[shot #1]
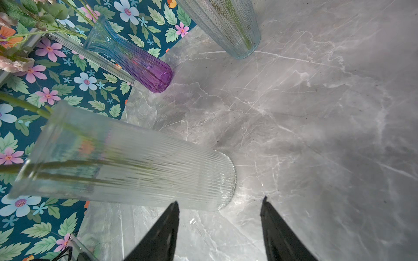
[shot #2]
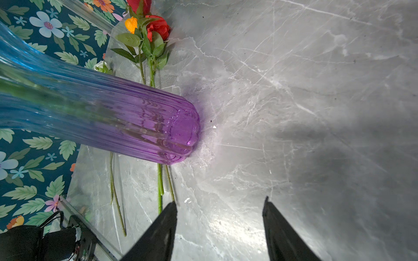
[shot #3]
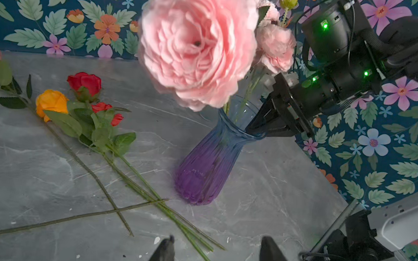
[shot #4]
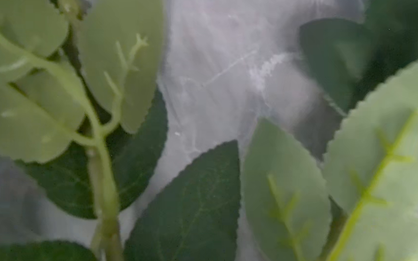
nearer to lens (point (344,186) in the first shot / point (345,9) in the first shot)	point (344,186) in the first shot
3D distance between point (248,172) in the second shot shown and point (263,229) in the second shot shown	2.3 inches
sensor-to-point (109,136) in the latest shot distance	3.9 inches
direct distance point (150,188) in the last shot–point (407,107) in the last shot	3.0 inches
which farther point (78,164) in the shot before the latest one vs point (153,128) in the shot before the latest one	point (153,128) in the shot before the latest one
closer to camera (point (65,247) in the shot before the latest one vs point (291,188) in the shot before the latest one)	point (65,247) in the shot before the latest one
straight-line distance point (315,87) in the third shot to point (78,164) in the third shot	17.5 inches
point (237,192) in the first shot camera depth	8.3 inches
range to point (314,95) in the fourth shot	4.6 inches
